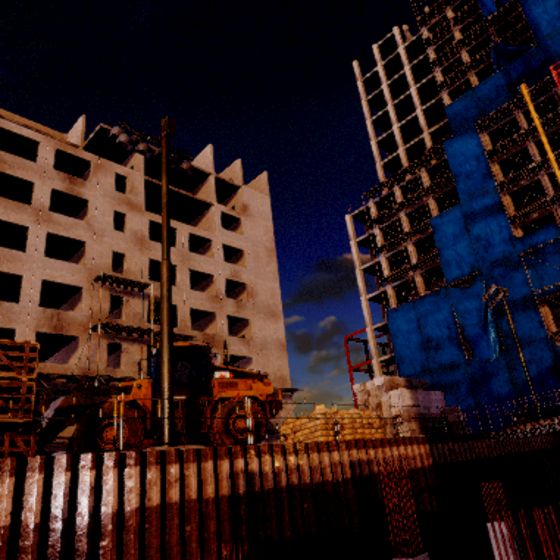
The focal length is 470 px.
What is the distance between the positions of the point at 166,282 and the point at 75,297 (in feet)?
94.4

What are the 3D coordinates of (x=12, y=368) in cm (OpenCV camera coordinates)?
(-588, 200, 1153)

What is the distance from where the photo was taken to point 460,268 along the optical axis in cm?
4588

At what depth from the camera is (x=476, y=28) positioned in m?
56.0

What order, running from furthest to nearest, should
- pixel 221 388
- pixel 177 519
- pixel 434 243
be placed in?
pixel 434 243 > pixel 221 388 > pixel 177 519

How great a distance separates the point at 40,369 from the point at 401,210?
1568 inches

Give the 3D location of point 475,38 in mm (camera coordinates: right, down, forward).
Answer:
(24989, -30566, 57182)

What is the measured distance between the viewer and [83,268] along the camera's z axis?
129 ft

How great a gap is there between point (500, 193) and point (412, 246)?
11.4m

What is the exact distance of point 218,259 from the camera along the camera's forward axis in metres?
49.0

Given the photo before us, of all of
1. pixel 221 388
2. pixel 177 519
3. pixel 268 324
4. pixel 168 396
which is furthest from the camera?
pixel 268 324

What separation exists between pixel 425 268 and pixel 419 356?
1321 cm

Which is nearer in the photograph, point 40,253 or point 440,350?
point 40,253

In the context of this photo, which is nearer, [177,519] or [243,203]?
[177,519]

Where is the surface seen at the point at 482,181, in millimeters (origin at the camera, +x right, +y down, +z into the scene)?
(21022, -10132, 46060)

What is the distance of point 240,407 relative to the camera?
16698mm

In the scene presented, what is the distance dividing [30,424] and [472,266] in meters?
42.0

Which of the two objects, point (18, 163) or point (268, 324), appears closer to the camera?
point (18, 163)

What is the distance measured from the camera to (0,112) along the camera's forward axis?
49.2 meters

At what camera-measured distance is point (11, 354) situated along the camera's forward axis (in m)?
11.6

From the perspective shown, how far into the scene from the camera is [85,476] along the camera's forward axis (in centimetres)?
1077

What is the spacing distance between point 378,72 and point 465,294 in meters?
42.5

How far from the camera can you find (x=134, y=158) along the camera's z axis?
49.0m
